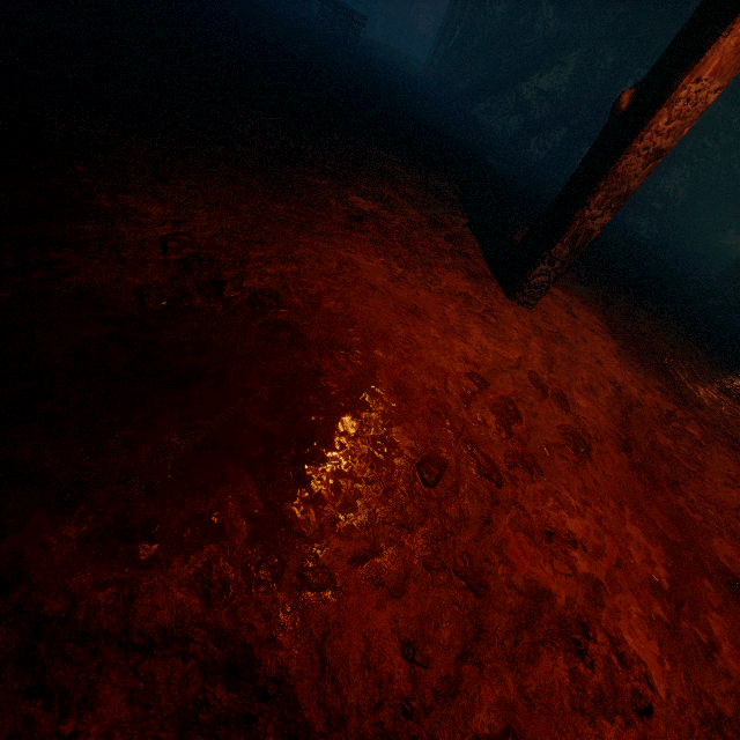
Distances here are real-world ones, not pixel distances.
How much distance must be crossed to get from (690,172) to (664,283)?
15.4 ft

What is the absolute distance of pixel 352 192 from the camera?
3271 millimetres

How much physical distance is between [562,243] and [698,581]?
2133 mm

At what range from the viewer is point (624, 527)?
5.70 feet

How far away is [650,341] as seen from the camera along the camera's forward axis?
3.79 meters

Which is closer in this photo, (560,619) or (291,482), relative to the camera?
(291,482)

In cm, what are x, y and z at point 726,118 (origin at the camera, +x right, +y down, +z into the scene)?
(711, -501, 737)

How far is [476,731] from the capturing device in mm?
972

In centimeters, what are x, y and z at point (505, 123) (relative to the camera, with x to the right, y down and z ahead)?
(338, -615, 921)

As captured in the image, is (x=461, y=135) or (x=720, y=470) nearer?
(x=720, y=470)

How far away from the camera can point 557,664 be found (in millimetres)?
1172

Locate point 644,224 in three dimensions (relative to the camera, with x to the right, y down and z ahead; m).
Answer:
(6.18, -3.26, 8.32)

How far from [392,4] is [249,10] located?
550 inches

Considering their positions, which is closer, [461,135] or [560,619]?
[560,619]

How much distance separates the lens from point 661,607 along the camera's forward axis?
152 centimetres

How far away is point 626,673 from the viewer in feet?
4.10

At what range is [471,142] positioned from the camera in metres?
7.68

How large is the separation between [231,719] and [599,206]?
10.2 ft

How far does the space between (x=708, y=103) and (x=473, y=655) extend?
9.80 ft

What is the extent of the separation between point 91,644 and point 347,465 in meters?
0.79

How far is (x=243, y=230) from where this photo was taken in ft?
6.90

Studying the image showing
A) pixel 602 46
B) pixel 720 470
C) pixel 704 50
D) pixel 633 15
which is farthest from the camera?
pixel 602 46

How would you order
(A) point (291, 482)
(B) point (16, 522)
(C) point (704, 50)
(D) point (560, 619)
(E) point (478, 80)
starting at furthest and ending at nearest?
1. (E) point (478, 80)
2. (C) point (704, 50)
3. (D) point (560, 619)
4. (A) point (291, 482)
5. (B) point (16, 522)
